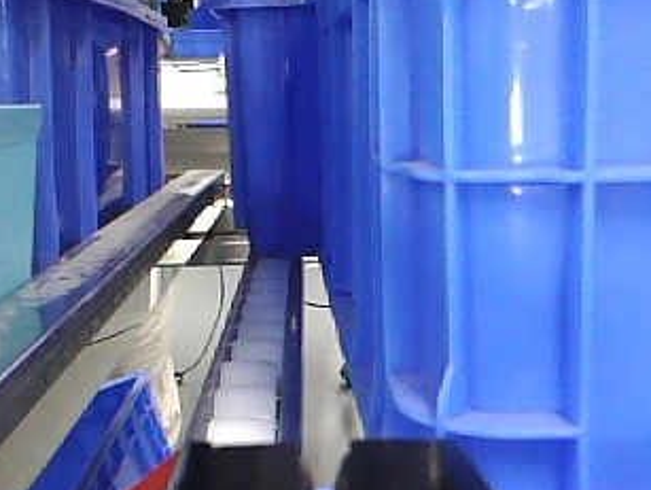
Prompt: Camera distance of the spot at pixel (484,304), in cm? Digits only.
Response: 23.8

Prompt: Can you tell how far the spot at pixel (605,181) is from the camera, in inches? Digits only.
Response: 9.0

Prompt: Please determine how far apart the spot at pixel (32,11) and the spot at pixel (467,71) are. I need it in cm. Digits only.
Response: 35.5

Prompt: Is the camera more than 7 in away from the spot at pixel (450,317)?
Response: yes

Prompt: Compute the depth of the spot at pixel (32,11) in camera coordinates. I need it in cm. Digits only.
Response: 52.4

